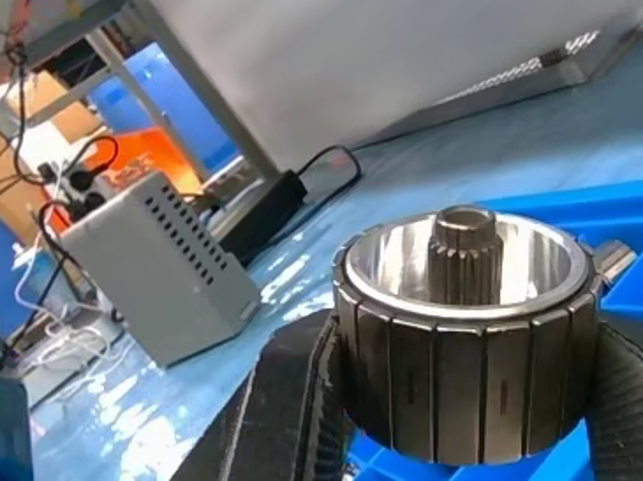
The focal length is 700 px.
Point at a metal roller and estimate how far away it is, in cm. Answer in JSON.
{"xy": [471, 332], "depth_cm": 7.7}
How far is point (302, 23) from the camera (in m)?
0.998
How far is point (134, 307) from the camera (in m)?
0.737
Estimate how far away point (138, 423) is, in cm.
67.4
